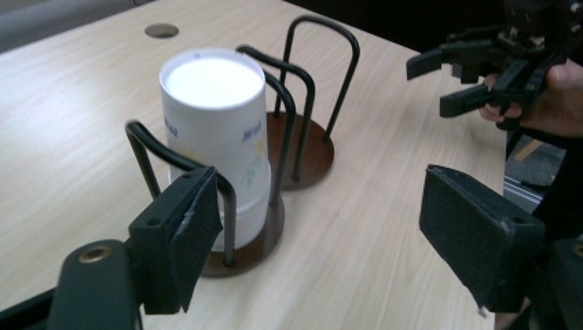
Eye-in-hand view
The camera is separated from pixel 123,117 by 32.4 centimetres.
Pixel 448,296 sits 24.5 centimetres from the camera.
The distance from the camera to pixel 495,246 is 6.7 centimetres.
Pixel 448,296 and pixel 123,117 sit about 36.2 centimetres from each other.
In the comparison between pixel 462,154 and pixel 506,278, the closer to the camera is pixel 506,278.
